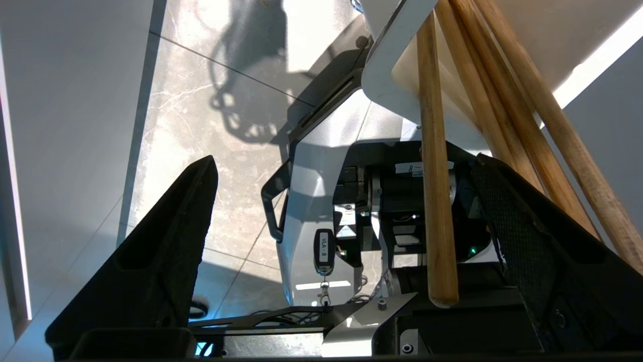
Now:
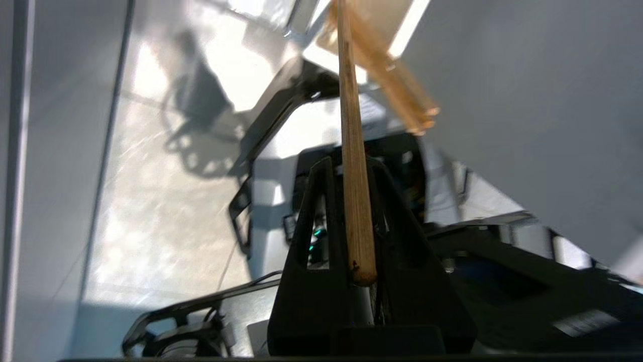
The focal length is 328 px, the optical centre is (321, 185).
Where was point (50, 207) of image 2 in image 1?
[67, 171]
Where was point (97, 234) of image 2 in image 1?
[136, 181]
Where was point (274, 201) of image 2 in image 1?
[313, 193]
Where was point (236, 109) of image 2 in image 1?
[289, 69]
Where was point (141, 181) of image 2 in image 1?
[181, 136]
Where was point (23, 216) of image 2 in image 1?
[23, 190]
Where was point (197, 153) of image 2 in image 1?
[239, 114]
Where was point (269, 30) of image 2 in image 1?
out of view
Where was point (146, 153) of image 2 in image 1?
[187, 108]
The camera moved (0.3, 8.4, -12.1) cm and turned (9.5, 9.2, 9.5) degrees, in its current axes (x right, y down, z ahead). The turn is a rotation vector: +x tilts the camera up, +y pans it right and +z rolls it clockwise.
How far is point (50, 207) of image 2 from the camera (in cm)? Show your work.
Same point in image 1: (67, 171)
Lens distortion: small
Corrected for the turn = (67, 171) rotated by (-9.5, -9.2, -9.5) degrees = (-30, 283)
Parallax in x = -30 - 50 = -80 px
Pixels from centre = -30 - 321 = -351 px
Depth = (focal length * move right - pixels from centre * move ahead) / parallax = (328 * 0.3 - (-351) * (-12.1)) / (-80) = (98.4 - 4247.1) / (-80) = -4148.7 / (-80) = 51.9 cm
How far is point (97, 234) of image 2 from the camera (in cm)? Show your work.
Same point in image 1: (136, 181)
Lens distortion: small
Corrected for the turn = (136, 181) rotated by (-9.5, -9.2, -9.5) degrees = (61, 278)
Parallax in y = 278 - 234 = 44 px
Pixels from centre = 278 - 185 = 93 px
Depth = (focal length * move down - pixels from centre * move ahead) / parallax = (328 * 8.4 - 93 * (-12.1)) / 44 = (2755.2 - (-1125.3)) / 44 = 3880.5 / 44 = 88.2 cm
